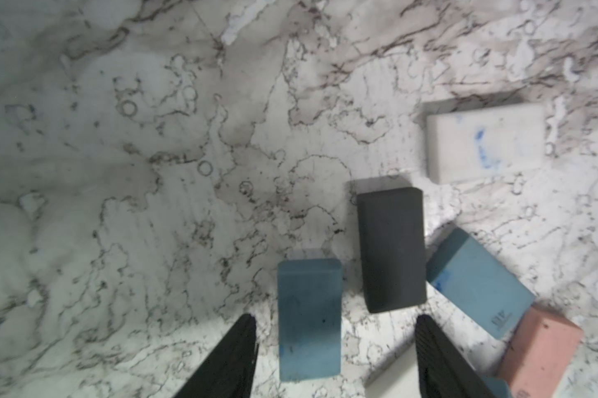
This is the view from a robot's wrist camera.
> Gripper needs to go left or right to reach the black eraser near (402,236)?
right
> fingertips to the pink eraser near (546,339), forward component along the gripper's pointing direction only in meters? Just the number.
0.016
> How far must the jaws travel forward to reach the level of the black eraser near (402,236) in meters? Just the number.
0.020
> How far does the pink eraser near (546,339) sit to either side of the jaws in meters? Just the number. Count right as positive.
0.096
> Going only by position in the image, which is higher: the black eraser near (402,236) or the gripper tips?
the black eraser near (402,236)
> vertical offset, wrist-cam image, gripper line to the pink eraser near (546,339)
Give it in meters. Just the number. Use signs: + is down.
0.030
